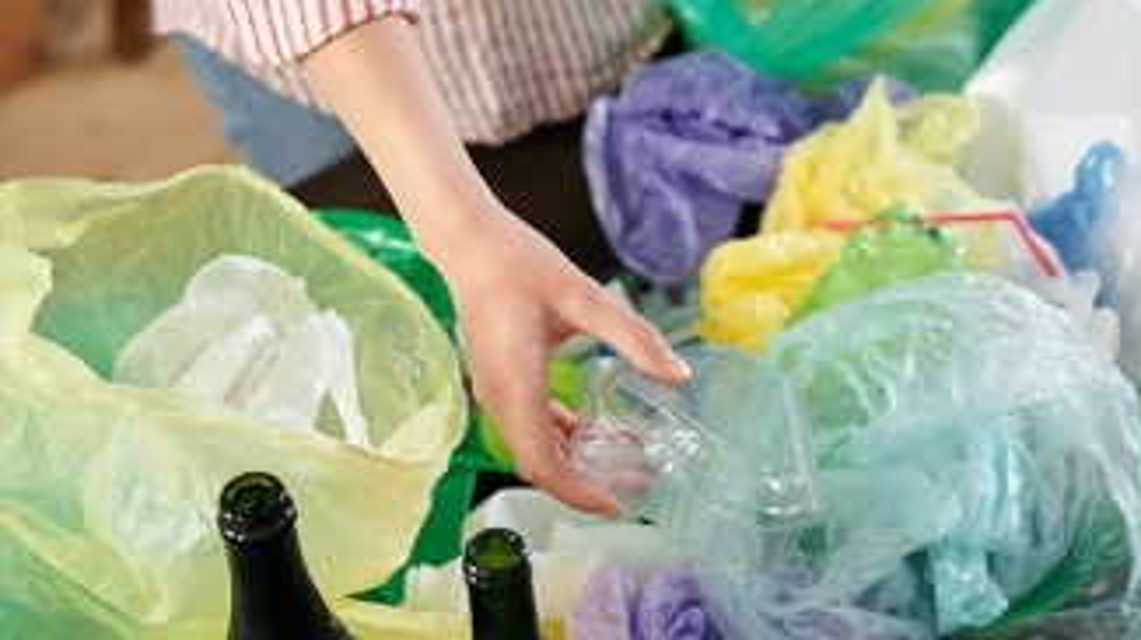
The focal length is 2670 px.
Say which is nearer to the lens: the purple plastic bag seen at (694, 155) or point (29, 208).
The purple plastic bag seen at (694, 155) and point (29, 208) differ in depth, and the closer of them is point (29, 208).
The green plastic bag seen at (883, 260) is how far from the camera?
The green plastic bag seen at (883, 260) appears at a camera distance of 170 centimeters.
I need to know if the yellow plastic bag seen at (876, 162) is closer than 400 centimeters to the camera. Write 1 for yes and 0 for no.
1
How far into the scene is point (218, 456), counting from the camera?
Point (218, 456) is at a depth of 145 centimeters.
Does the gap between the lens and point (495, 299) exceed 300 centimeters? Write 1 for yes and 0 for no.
0
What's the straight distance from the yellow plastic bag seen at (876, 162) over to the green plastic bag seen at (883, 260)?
The direct distance between the yellow plastic bag seen at (876, 162) and the green plastic bag seen at (883, 260) works out to 15 centimeters.
